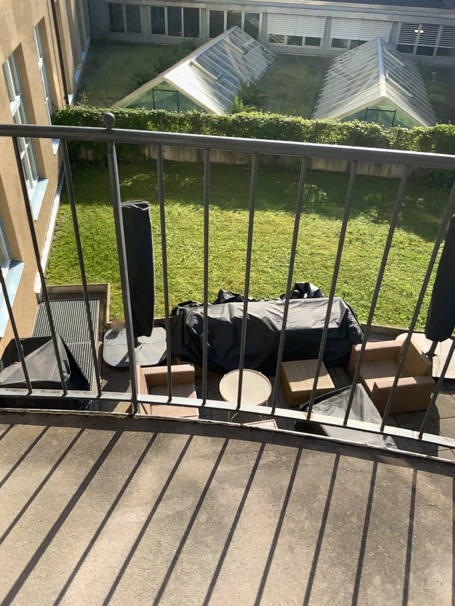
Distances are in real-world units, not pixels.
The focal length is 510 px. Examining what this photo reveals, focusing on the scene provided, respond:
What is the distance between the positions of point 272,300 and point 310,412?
1.54 ft

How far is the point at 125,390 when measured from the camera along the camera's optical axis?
187 centimetres

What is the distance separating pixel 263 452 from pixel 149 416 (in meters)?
0.43

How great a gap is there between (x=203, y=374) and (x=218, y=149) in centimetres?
81

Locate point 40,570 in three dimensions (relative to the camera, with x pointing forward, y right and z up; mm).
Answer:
(1406, -521, -747)

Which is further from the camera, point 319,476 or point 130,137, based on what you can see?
point 319,476

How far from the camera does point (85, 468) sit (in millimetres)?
1659

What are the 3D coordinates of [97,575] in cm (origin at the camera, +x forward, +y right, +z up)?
(139, -36, -75)

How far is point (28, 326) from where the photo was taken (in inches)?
64.8

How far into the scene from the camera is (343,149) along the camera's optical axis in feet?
4.17

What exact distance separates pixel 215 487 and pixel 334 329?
63 cm

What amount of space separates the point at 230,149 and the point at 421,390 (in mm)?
998

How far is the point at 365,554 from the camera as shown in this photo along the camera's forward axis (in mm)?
1470

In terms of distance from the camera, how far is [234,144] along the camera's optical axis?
4.35 ft

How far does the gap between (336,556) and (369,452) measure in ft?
1.32

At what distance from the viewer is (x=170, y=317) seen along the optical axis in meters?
1.64

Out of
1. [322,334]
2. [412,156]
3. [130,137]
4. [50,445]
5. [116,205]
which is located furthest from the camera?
[50,445]

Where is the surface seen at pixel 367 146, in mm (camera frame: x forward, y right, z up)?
(1293, 354, 394)

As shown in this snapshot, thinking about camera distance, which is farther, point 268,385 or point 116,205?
point 268,385

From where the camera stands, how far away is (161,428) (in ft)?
5.91

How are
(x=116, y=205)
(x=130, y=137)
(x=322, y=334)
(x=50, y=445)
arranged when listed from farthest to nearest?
(x=50, y=445), (x=322, y=334), (x=116, y=205), (x=130, y=137)

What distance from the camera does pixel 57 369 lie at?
180 centimetres

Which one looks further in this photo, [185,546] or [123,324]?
[123,324]
